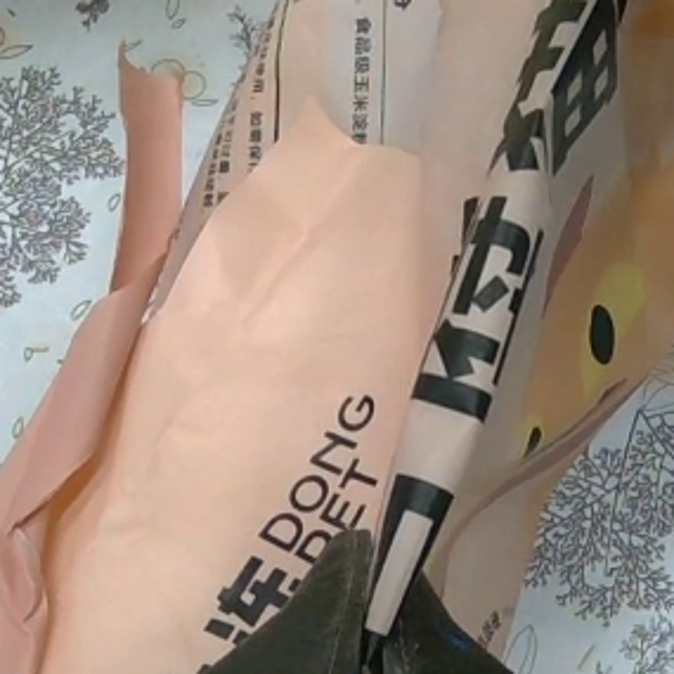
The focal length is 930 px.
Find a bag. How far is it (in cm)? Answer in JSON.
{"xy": [488, 206], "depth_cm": 11.0}
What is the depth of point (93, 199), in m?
0.269
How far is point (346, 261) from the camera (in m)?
0.174
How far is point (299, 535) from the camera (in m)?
0.156
